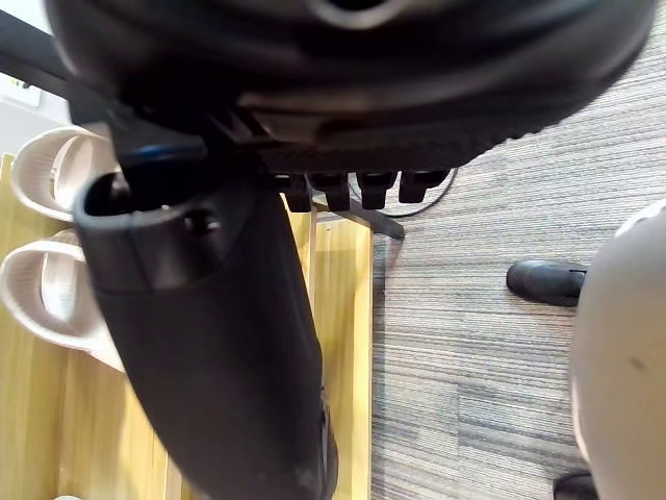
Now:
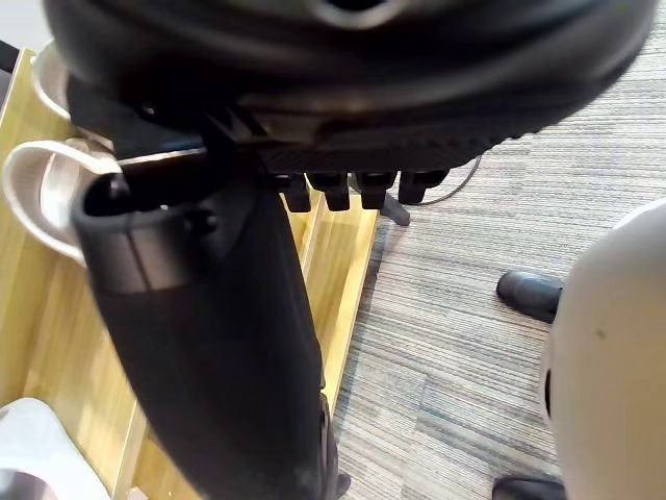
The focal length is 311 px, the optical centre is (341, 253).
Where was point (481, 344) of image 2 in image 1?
[505, 341]
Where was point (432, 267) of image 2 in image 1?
[437, 273]
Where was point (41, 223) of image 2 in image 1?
[45, 321]
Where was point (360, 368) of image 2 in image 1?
[389, 390]
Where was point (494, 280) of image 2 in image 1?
[502, 274]
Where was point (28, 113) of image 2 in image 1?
[17, 215]
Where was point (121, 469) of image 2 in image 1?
out of view
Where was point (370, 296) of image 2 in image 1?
[383, 314]
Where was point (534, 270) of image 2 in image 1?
[539, 256]
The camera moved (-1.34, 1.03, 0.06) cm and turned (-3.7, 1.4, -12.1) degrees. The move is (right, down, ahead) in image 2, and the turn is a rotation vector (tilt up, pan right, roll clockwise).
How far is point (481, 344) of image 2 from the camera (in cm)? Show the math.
Same point in image 1: (505, 341)
Lens distortion: small
Without the rotation = (505, 341) rotated by (3.7, -1.4, 12.1) degrees = (473, 349)
Parallax in x = 473 - 481 = -8 px, too small to triangulate
Estimated depth ~ 52.8 cm
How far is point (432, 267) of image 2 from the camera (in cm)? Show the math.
Same point in image 1: (437, 273)
Lens distortion: small
Without the rotation = (437, 273) rotated by (3.7, -1.4, 12.1) degrees = (424, 272)
Parallax in x = 424 - 432 = -8 px, too small to triangulate
Estimated depth ~ 58.6 cm
